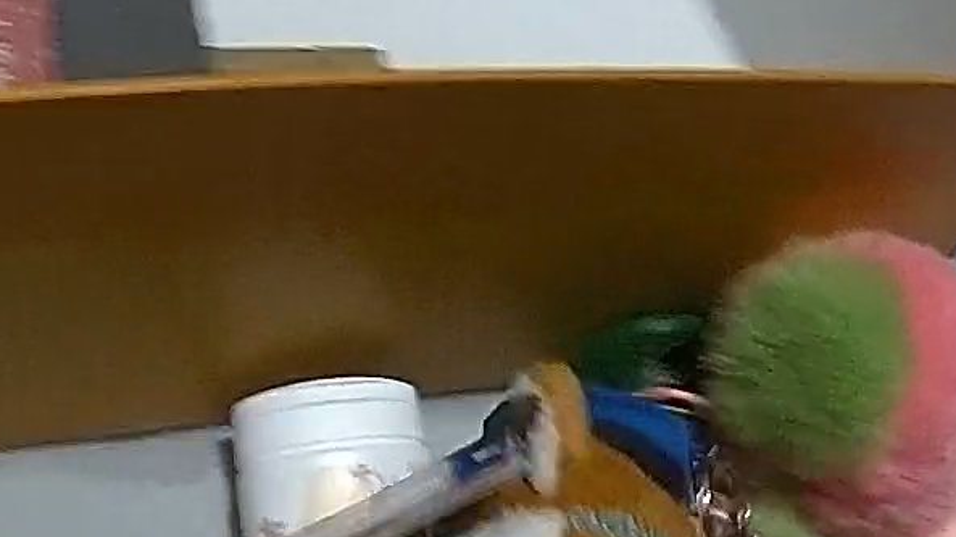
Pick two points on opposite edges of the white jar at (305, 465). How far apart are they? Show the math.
Physical size ≈ 4.5 cm
Edges: (230, 483), (427, 438)
Size in pixels = √((427 - 230)² + (483 - 438)²) = 202 px
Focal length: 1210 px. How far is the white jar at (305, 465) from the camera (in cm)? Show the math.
Distance from the camera = focal length × physical size / size in pixels = 1210 × 4.5 / 202 = 27.0 cm
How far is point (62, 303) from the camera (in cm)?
21.5
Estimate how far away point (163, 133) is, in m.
0.183
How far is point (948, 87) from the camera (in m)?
0.247
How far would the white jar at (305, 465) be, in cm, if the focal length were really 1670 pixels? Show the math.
Distance from the camera = focal length × physical size / size in pixels = 1670 × 4.5 / 202 = 37.2 cm
